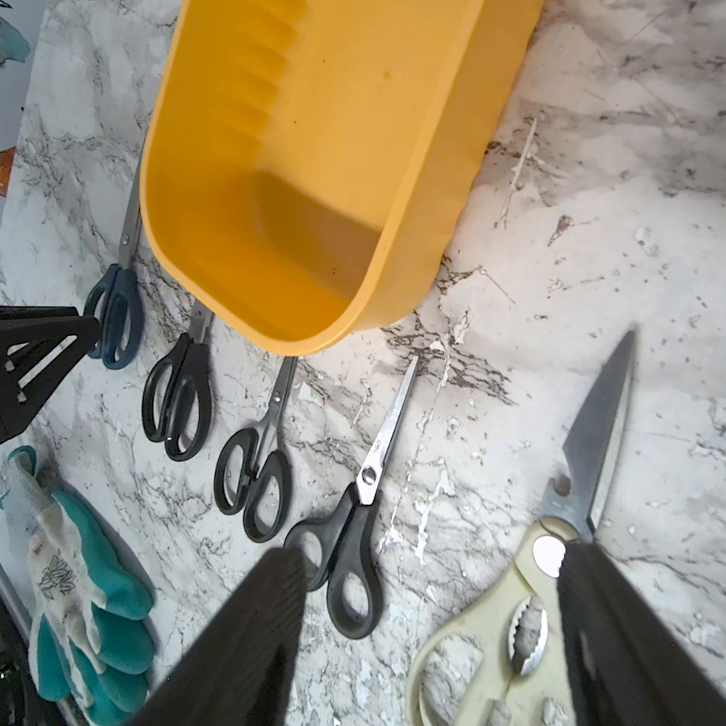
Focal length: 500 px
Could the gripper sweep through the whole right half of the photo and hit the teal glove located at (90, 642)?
No
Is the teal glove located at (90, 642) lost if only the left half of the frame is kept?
No
